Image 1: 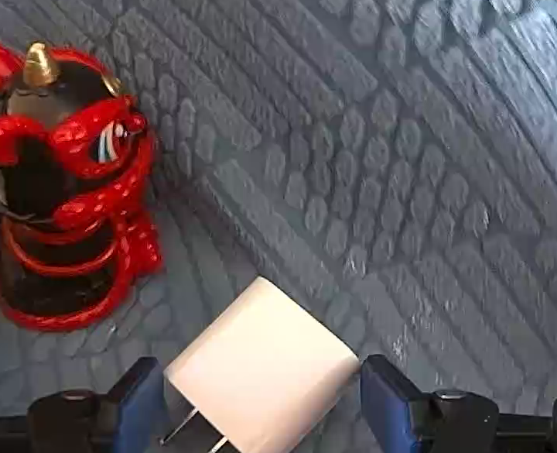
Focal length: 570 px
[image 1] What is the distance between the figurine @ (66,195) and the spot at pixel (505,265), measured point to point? 13.5 centimeters
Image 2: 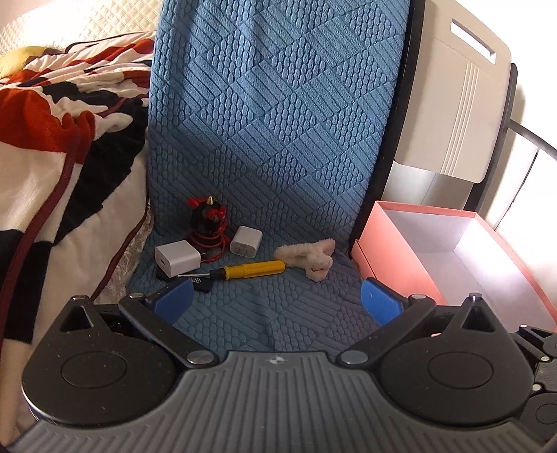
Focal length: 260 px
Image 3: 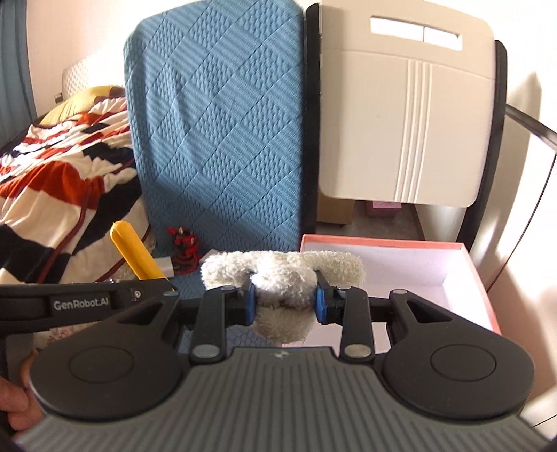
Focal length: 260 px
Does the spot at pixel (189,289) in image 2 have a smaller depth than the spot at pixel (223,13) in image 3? yes
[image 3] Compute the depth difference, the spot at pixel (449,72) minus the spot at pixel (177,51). -8.6 centimeters
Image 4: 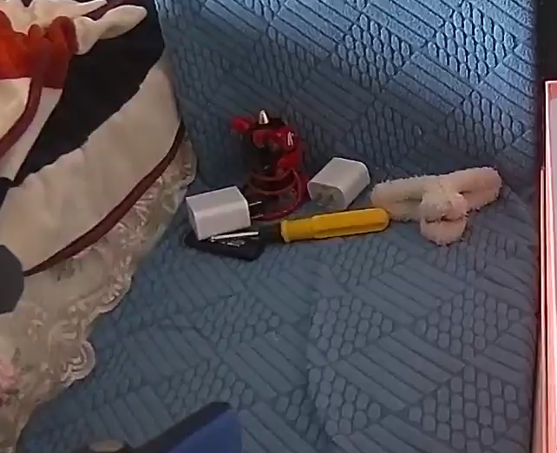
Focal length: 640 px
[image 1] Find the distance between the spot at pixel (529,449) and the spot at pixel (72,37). 17.9 centimeters
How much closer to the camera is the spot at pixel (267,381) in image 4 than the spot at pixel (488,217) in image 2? 8.2 centimeters
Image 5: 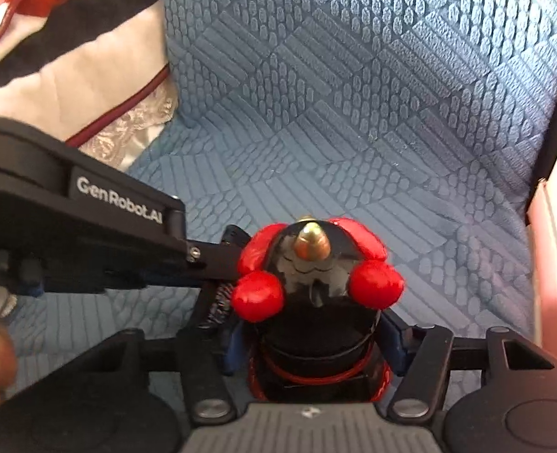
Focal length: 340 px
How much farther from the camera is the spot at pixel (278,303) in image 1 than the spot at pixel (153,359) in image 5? 6.4 centimeters
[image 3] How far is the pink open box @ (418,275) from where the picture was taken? 42.2 centimeters
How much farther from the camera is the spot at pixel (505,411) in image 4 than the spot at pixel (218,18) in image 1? 22.3 centimeters
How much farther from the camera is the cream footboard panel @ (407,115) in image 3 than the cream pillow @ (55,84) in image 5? 12.5 centimeters
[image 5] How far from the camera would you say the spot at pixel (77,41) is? 21.7 centimeters
